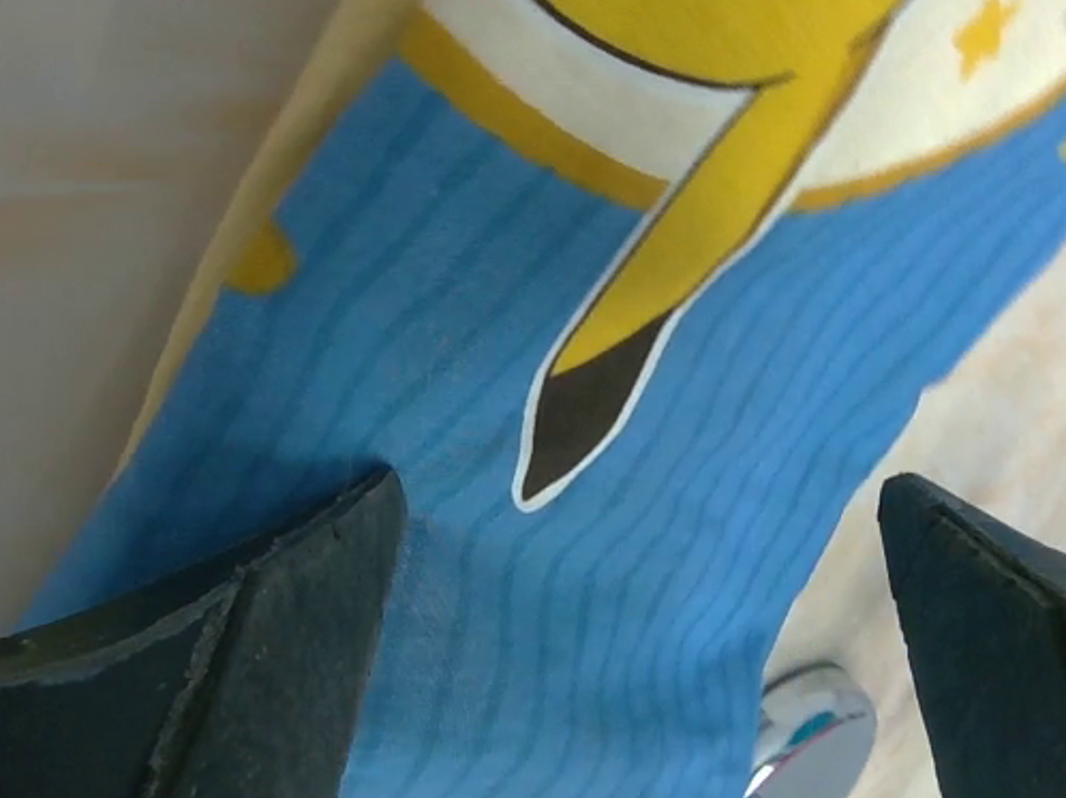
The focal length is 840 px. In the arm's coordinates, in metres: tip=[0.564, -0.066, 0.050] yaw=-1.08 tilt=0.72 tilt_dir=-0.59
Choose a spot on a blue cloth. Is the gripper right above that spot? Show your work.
Blue cloth: at (564, 696)
Where the gripper would land: (565, 432)
Gap right in the image ≈ -0.005 m
Gap up in the image ≈ -0.078 m
Image right, in the arm's axes = (cos(yaw), sin(yaw)) = (cos(-1.08), sin(-1.08)) = (0.471, -0.882)
Image up, in the arm's axes = (-sin(yaw), cos(yaw)) = (0.882, 0.471)
Move = gap right × image right + gap up × image up = -0.005 × (0.471, -0.882) + (-0.078) × (0.882, 0.471) = (-0.071, -0.032) m
New position = tip + move = (0.564, -0.066) + (-0.071, -0.032) = (0.493, -0.098) m
Distance to move = √((-0.071)² + (-0.032)²) = 0.078 m
Lined up (within 0.02 m)? 0.078 ≥ 0.02, so no
